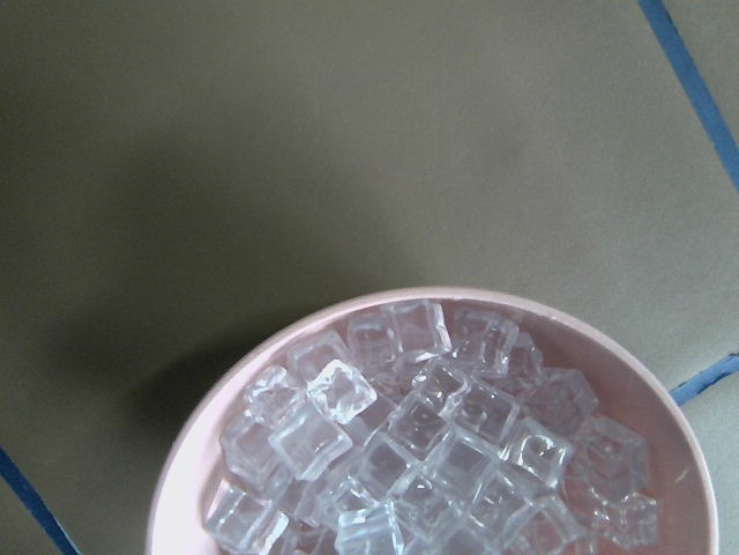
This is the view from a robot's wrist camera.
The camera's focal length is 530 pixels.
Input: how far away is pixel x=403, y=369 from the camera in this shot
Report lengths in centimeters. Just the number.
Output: 22.2
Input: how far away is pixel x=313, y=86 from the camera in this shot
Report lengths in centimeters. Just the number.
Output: 25.9
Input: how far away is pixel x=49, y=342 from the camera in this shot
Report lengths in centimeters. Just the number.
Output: 27.4
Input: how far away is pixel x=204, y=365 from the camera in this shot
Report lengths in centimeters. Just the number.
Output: 27.7
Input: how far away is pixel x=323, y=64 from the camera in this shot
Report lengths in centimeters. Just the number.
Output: 25.8
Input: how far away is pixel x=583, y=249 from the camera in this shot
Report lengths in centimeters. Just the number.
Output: 27.2
